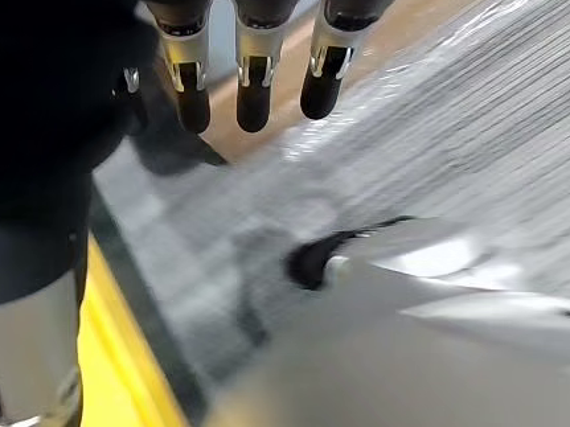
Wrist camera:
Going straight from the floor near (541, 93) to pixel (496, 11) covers 12 centimetres.
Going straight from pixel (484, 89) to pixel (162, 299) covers 51 centimetres.
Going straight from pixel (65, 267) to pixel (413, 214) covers 52 centimetres.
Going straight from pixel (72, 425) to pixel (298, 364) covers 9 centimetres.
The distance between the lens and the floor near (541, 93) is 54 centimetres.
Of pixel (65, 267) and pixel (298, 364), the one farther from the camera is pixel (298, 364).
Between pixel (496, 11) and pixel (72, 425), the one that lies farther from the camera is pixel (496, 11).
